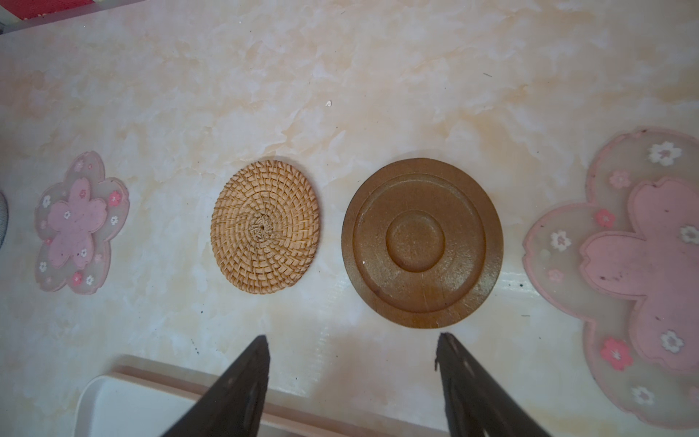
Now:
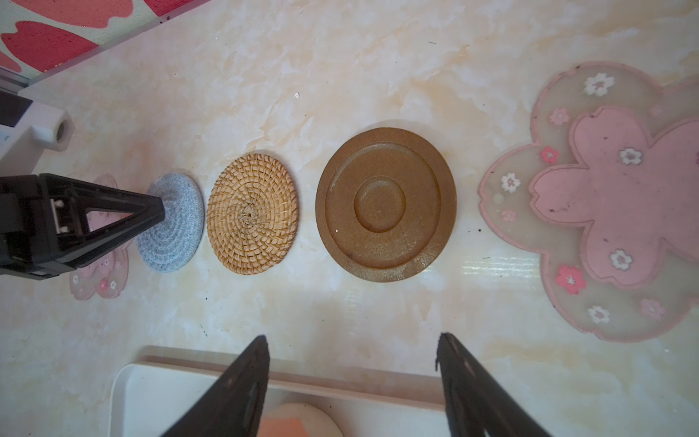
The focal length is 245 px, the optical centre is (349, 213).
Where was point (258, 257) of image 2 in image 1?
[268, 276]
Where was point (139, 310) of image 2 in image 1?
[119, 312]
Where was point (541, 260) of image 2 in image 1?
[586, 328]
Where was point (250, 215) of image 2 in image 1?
[263, 228]
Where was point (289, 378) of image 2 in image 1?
[292, 415]
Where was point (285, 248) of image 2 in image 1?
[301, 271]
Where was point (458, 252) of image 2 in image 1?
[495, 305]
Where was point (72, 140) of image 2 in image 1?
[52, 105]
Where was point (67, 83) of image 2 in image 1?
[53, 38]
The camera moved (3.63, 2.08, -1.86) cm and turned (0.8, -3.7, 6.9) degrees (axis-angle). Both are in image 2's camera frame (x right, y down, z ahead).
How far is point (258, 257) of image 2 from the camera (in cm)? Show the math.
Match in image 1: (268, 276)
Lens distortion: small
With the camera's turn undone = (268, 276) rotated by (-0.8, 3.7, -6.9) degrees = (293, 287)
Shift in x = 293 - 258 = 35 px
Pixels from centre = 293 - 349 = -56 px
Depth = (focal length * move right - pixels from centre * move ahead) / shift = (245 * 3.63 - (-56) * (-1.86)) / 35 = (889.35 - 104.16) / 35 = 785.19 / 35 = 22.4 cm
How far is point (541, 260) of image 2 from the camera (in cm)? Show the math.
Match in image 1: (586, 328)
Lens distortion: small
With the camera's turn undone = (586, 328) rotated by (-0.8, 3.7, -6.9) degrees = (634, 308)
Shift in x = 634 - 541 = 93 px
Pixels from centre = 634 - 349 = 285 px
Depth = (focal length * move right - pixels from centre * move ahead) / shift = (245 * 3.63 - 285 * (-1.86)) / 93 = (889.35 - (-530.1)) / 93 = 1419.45 / 93 = 15.3 cm
